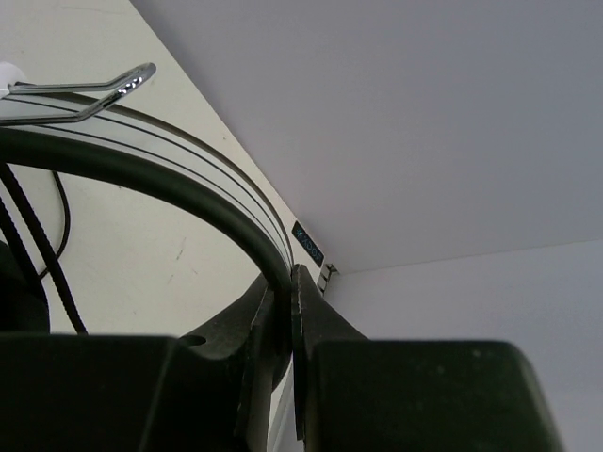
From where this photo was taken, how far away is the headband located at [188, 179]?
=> Looks like 94 mm.
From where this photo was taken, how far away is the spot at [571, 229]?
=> Looks like 557 mm.
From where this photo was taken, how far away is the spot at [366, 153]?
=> Looks like 571 mm.
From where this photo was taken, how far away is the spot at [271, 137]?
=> Looks like 601 mm.
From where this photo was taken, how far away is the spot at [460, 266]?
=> Looks like 658 mm.
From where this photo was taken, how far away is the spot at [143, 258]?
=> Looks like 443 mm.
